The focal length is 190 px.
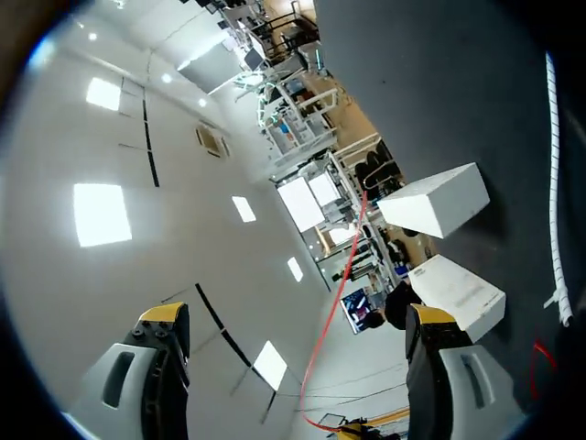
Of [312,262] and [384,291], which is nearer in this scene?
[384,291]

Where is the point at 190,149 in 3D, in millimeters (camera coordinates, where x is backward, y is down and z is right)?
(-2901, -1339, -1924)

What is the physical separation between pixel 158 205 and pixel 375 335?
3.996 metres

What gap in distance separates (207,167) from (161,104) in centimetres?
162.8

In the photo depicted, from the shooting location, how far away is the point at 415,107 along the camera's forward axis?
24.2 cm

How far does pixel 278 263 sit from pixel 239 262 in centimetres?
146.0

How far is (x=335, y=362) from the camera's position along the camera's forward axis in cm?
276.2

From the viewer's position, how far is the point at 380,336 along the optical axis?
284.9cm

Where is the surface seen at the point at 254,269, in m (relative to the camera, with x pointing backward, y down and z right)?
(-3.216, 0.767, -0.758)

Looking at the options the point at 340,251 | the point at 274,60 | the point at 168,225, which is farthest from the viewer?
the point at 340,251

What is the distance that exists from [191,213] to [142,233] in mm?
940

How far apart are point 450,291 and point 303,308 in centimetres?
436.8

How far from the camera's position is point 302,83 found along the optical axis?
4054 mm

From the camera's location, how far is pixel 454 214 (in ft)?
0.612

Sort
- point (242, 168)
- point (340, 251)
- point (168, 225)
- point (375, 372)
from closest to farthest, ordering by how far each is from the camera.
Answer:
point (168, 225)
point (375, 372)
point (242, 168)
point (340, 251)

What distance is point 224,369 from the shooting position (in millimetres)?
1512

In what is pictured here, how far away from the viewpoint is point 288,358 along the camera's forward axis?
8.634 ft

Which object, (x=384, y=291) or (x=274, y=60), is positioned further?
(x=274, y=60)

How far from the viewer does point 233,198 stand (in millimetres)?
3700

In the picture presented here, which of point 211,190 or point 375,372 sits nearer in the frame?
point 375,372

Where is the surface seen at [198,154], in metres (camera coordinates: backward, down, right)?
(-3.081, -1.300, -1.854)

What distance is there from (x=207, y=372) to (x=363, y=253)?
15.323ft

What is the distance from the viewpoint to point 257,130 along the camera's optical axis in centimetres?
470.4
